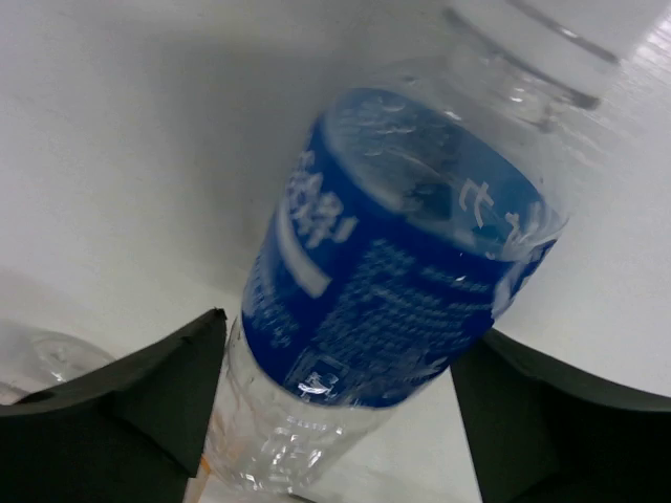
If you index the photo as a matrix with rows counted from the top, does the labelled bottle at <379, 283> sit in a later row than the white bottle cap at <574, 41>? yes
On the horizontal interval spanning the centers of the labelled bottle at <379, 283> and the white bottle cap at <574, 41>, which end, right or left, is the white bottle cap at <574, 41> at? right
If a cursor that belongs on the white bottle cap at <574, 41> sat on the labelled bottle at <379, 283> instead, which way would it be off, left or right? left
Looking from the bottom of the picture upward, is the labelled bottle at <379, 283> seen later than the white bottle cap at <574, 41>? no
